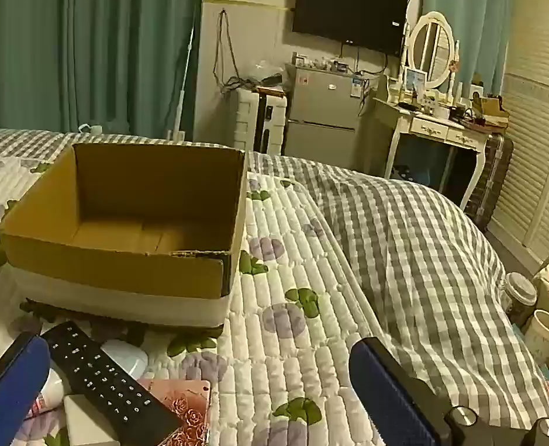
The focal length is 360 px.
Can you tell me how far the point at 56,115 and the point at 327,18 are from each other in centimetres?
186.7

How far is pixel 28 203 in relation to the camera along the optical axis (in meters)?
0.308

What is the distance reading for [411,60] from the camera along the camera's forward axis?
6.909ft

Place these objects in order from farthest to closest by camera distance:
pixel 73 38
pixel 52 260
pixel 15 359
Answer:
pixel 73 38
pixel 52 260
pixel 15 359

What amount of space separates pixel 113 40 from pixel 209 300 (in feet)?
7.468

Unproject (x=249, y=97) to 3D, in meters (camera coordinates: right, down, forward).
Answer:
(-0.114, -0.652, 1.808)

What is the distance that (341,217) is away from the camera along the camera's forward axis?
485mm

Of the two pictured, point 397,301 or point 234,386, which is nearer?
point 234,386

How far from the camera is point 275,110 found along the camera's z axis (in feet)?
6.100

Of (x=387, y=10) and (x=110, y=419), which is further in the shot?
(x=387, y=10)

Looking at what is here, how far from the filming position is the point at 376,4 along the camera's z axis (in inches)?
76.91

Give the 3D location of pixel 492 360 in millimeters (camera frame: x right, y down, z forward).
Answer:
(196, 114, 256)

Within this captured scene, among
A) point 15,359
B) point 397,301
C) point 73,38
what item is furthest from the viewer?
point 73,38

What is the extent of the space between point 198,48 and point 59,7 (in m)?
0.968

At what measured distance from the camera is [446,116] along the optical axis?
206.2 centimetres

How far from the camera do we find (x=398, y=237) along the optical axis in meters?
0.407

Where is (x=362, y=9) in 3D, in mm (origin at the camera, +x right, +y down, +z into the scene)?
(620, -1330, 1961)

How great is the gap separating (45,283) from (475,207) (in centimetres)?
259.8

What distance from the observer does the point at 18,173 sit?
48.4 cm

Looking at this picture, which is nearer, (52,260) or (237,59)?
(52,260)

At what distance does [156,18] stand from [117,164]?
6.708 ft

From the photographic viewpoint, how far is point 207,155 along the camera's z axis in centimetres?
42.2

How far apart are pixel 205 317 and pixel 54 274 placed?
14.5 cm
